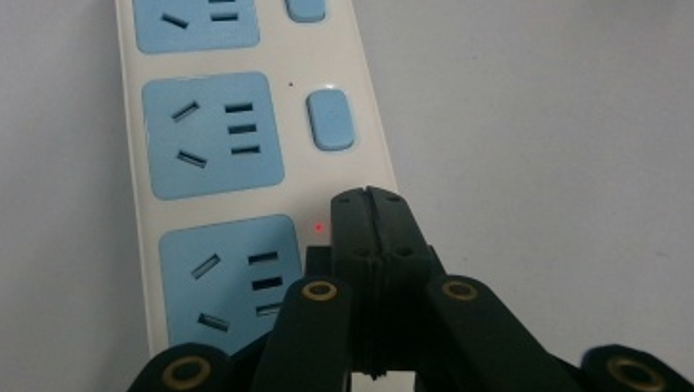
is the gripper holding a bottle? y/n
No, no bottle there.
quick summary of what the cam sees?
A black gripper with closed fingers is over a white power strip with light blue sockets and switches, on a plain grey surface.
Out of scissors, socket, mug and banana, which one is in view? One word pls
Socket
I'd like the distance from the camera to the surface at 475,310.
about 0.067 metres
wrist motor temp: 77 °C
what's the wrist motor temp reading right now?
77 °C
